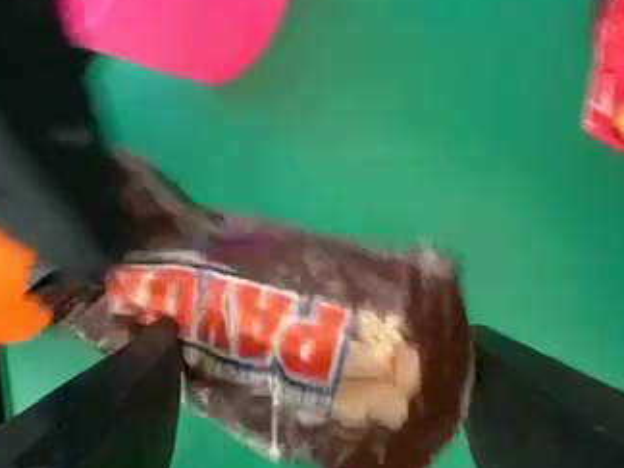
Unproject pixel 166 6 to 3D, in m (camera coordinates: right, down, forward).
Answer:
(-0.084, -0.131, 0.355)

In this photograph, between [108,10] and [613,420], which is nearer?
[613,420]

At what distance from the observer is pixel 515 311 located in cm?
27.0

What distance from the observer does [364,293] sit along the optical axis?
9.7 centimetres

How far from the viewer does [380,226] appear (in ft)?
1.07

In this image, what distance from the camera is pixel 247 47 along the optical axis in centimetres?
41.2

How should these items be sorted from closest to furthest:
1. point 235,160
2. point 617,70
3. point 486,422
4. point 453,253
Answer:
point 486,422 < point 617,70 < point 453,253 < point 235,160

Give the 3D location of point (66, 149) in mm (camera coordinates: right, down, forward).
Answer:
(-40, -14, 100)

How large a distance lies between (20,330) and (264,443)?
467 millimetres

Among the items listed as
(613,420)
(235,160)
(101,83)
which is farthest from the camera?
(101,83)

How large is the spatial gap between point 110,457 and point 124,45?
0.35 m

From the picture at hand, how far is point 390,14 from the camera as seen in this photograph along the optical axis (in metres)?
0.35

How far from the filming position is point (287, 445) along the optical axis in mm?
98

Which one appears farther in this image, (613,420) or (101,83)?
(101,83)

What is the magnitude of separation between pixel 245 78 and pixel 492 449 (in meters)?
0.38

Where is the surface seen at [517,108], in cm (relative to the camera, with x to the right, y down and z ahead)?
(9.2, -5.6, 29.0)

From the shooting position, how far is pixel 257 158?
406mm

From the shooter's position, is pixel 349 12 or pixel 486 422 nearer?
pixel 486 422

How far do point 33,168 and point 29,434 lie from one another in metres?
0.04

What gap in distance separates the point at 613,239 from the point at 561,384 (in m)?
0.19

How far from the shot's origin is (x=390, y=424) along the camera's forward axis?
0.09m

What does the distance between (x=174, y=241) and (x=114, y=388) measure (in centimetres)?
3.9

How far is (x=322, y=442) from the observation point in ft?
0.31
